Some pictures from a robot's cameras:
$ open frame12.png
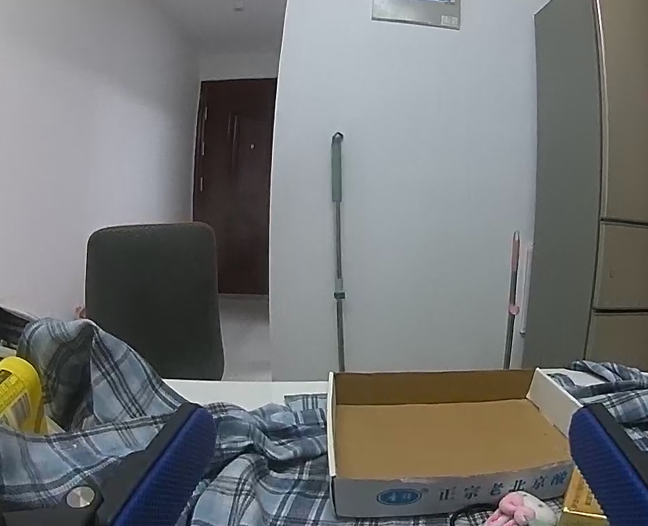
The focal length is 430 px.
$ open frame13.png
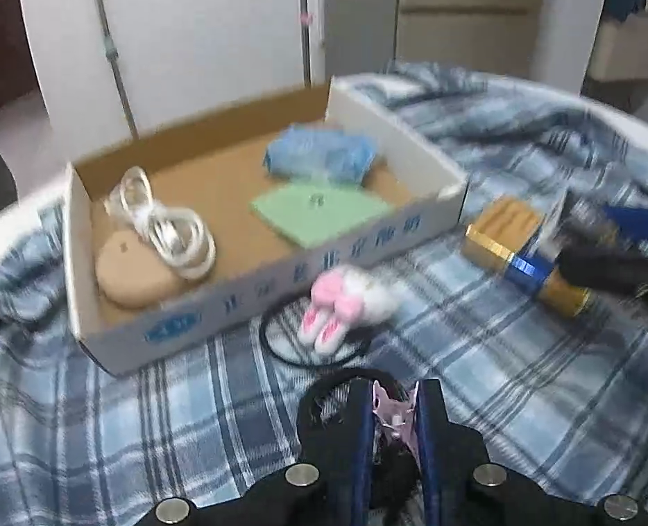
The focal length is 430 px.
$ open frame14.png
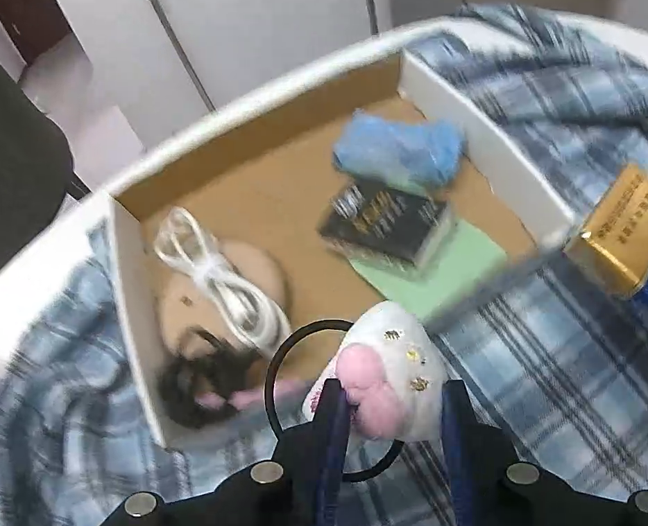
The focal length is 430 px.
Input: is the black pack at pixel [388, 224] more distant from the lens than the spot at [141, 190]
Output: No
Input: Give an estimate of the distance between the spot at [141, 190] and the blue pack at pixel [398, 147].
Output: Approximately 0.18 meters
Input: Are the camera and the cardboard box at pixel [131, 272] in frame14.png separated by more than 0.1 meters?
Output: Yes
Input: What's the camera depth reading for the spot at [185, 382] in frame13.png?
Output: Approximately 0.21 meters
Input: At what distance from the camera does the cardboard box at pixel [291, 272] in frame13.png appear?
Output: Approximately 0.22 meters
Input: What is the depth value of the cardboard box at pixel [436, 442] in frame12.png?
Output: Approximately 0.37 meters
